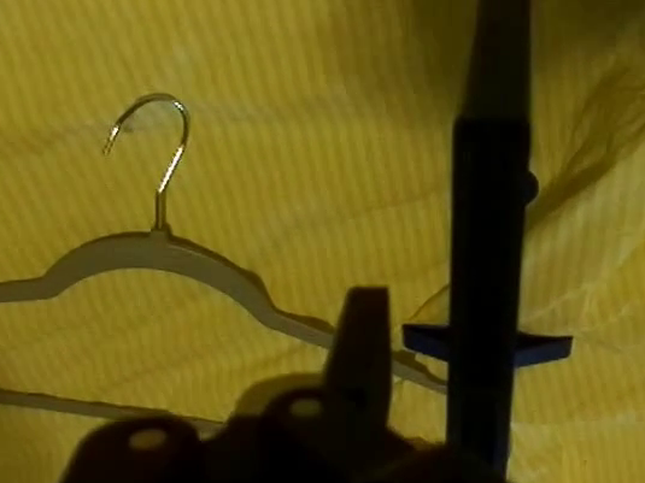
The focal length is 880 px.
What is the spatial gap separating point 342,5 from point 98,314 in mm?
235

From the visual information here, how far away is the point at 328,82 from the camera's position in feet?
1.44

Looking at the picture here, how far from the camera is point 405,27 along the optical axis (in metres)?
0.42

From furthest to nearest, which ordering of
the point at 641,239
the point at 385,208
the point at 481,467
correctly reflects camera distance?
1. the point at 385,208
2. the point at 641,239
3. the point at 481,467

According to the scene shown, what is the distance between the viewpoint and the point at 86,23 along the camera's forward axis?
432 millimetres

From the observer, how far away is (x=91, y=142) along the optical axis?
46.9 cm

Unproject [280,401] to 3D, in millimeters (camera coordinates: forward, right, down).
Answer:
(119, -5, 21)

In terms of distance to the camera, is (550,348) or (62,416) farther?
(62,416)

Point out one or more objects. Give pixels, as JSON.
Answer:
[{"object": "clothes hanger", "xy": [150, 252]}]

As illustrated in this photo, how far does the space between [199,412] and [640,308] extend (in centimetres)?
27.7

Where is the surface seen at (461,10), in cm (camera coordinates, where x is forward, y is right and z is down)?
(41.2, 6.6, -11.0)

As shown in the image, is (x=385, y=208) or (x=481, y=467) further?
(x=385, y=208)

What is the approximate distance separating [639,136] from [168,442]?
33.2cm

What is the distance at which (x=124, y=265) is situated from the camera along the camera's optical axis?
51.2cm

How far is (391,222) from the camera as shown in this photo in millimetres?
483

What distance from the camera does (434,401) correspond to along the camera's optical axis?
21.77 inches

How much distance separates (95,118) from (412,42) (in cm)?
16.2

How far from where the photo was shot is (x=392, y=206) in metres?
0.48
